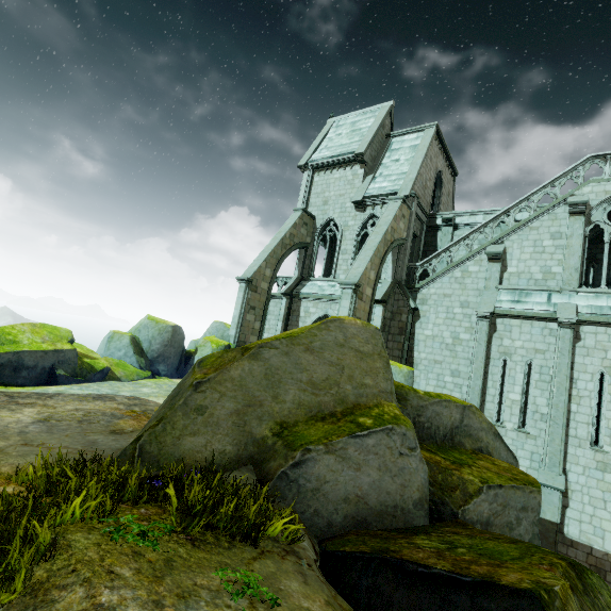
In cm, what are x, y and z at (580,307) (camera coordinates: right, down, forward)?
(1167, 6, 1419)

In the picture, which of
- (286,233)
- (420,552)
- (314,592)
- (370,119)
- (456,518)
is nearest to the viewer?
(314,592)

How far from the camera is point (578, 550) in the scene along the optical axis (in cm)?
1240

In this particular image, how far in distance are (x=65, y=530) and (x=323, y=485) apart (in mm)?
3321

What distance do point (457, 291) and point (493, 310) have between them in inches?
108

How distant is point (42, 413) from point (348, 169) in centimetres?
2156

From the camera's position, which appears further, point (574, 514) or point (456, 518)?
point (574, 514)

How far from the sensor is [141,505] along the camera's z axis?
3.72 metres

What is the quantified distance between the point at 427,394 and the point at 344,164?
19486 millimetres

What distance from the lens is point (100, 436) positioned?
6.71 meters

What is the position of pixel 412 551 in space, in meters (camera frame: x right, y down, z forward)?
(1.15, 2.63, 3.58)

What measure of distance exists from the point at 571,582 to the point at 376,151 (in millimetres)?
24522

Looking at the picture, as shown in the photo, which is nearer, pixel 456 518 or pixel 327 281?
pixel 456 518

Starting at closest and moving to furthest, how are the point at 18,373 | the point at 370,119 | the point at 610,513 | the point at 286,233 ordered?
1. the point at 18,373
2. the point at 610,513
3. the point at 286,233
4. the point at 370,119

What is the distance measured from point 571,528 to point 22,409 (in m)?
18.2

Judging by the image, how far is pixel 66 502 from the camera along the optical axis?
284 centimetres

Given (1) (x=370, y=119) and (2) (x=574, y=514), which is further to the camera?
(1) (x=370, y=119)

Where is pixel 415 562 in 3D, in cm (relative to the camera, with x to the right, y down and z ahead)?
(106, 246, 321)

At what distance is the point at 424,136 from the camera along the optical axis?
22530 mm

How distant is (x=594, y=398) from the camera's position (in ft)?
43.6

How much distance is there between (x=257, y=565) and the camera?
3047 mm

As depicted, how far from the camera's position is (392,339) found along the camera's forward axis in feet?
62.3

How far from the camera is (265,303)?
2079 cm
